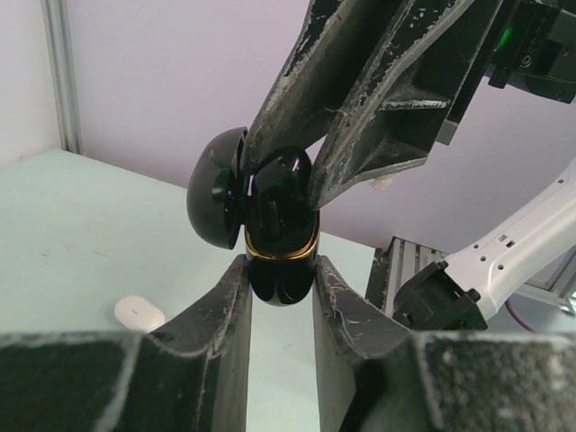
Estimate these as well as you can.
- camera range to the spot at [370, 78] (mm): 100
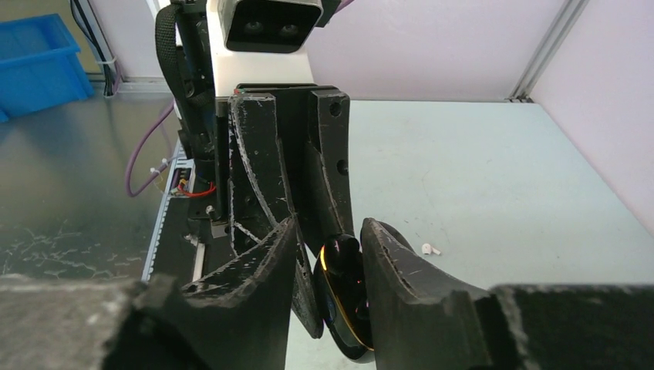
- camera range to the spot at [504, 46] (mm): 816
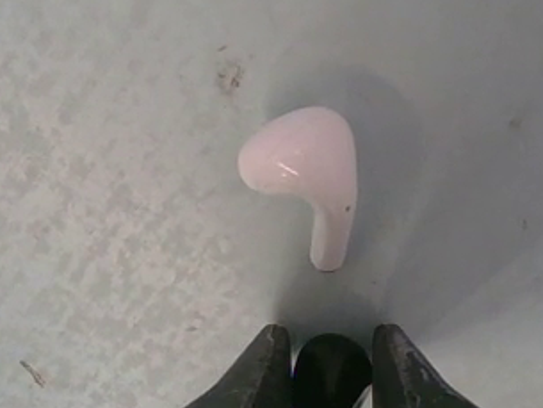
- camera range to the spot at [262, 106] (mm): 126
